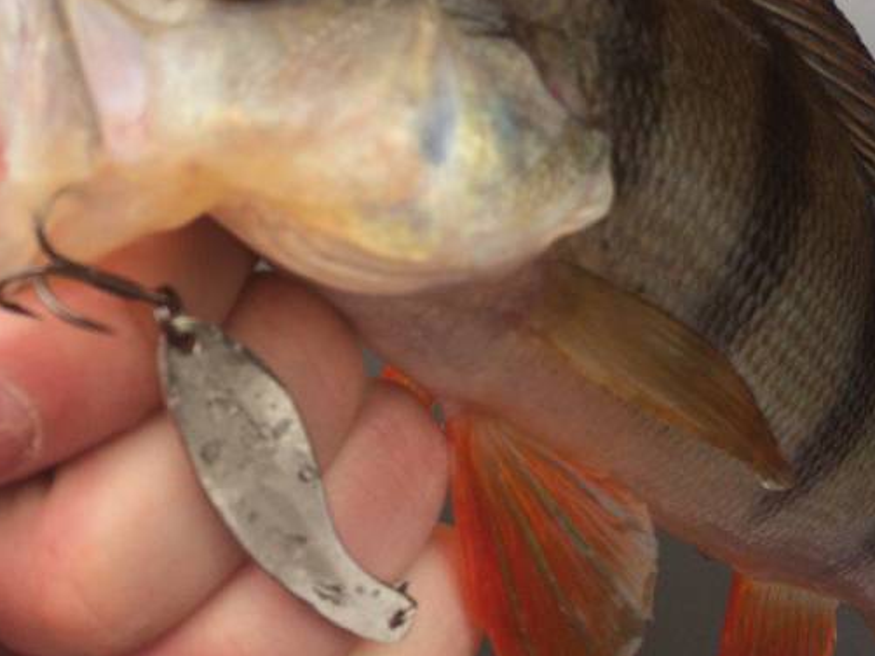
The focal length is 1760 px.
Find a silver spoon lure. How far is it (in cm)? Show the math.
Position in the image: (241, 449)
Edges: (39, 225), (398, 637)
Apparent size = sqrt((398 - 39)^2 + (637 - 225)^2) = 546 px
Real size ≈ 6.5 cm
Depth = focal length * real size / apparent size = 1760 * 6.5 / 546 = 21.0 cm
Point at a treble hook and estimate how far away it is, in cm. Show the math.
Position in the image: (86, 276)
Edges: (0, 280), (182, 306)
Apparent size = sqrt((182 - 0)^2 + (306 - 280)^2) = 184 px
Real size ≈ 2.1 cm
Depth = focal length * real size / apparent size = 1760 * 2.1 / 184 = 20.1 cm
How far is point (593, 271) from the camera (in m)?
0.23
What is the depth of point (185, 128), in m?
0.20
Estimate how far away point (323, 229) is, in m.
0.21
